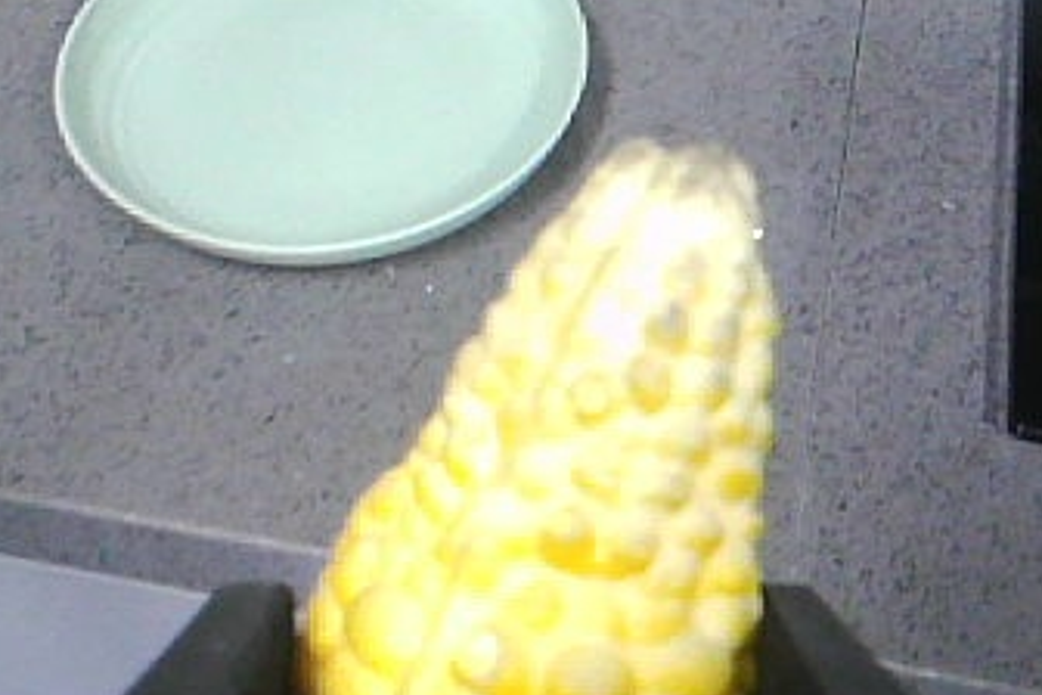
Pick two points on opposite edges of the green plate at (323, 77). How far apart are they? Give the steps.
Actual size ≈ 20.2 cm
Edges: (55, 96), (584, 59)
Apparent size = √((584 - 55)² + (96 - 59)²) = 530 px
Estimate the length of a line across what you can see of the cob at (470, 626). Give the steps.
Actual size ≈ 3.2 cm
Edges: (309, 617), (748, 643)
Apparent size = √((748 - 309)² + (643 - 617)²) = 440 px
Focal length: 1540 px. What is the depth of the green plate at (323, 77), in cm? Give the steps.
Depth = focal length × actual size / apparent size = 1540 × 20.2 / 530 = 58.7 cm
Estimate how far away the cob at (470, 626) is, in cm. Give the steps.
Depth = focal length × actual size / apparent size = 1540 × 3.2 / 440 = 11.2 cm
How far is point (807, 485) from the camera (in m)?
0.50
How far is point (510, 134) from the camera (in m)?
0.59
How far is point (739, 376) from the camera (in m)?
0.11
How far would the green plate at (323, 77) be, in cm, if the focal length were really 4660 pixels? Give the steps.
Depth = focal length × actual size / apparent size = 4660 × 20.2 / 530 = 177.6 cm
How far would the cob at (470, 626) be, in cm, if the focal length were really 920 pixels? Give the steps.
Depth = focal length × actual size / apparent size = 920 × 3.2 / 440 = 6.7 cm
